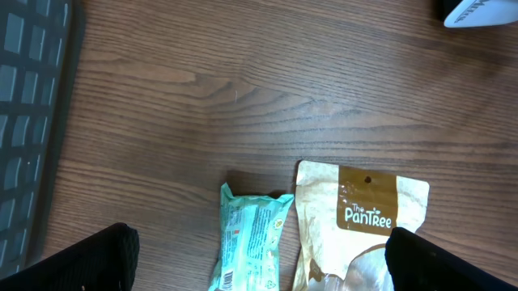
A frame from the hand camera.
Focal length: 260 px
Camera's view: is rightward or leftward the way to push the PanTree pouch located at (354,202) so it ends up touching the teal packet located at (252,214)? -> leftward
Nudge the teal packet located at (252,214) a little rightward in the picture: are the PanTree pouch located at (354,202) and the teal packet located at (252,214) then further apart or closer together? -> closer together
